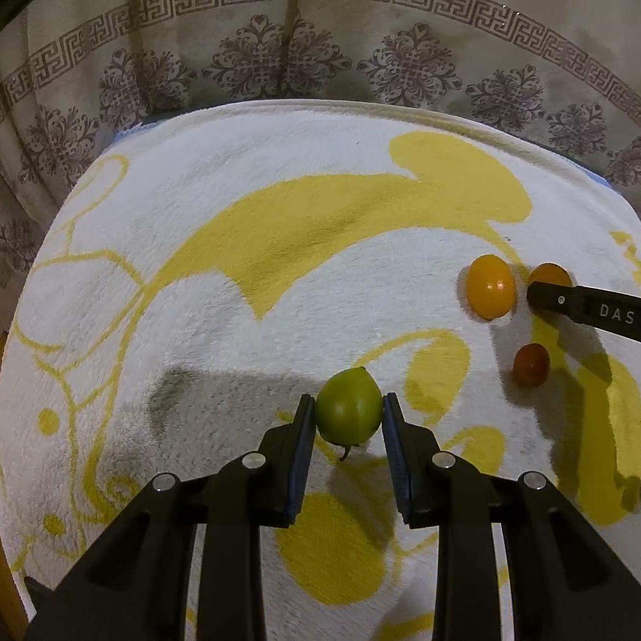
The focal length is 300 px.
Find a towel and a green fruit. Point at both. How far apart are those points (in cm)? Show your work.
Towel: pixel (237, 254), depth ~ 17.9 cm
Green fruit: pixel (350, 399), depth ~ 10.8 cm
Gap across the image ~ 10.0 cm
Depth gap = 17.9 - 10.8 = 7.1 cm
Total distance = sqrt(gap across the image**2 + depth gap**2) = sqrt(10.0**2 + 7.1**2) = 12.3 cm
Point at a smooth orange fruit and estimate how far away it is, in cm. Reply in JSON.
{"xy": [489, 276], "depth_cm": 17.6}
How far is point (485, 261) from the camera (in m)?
0.18
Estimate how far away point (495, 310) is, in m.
0.18
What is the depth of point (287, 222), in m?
0.19
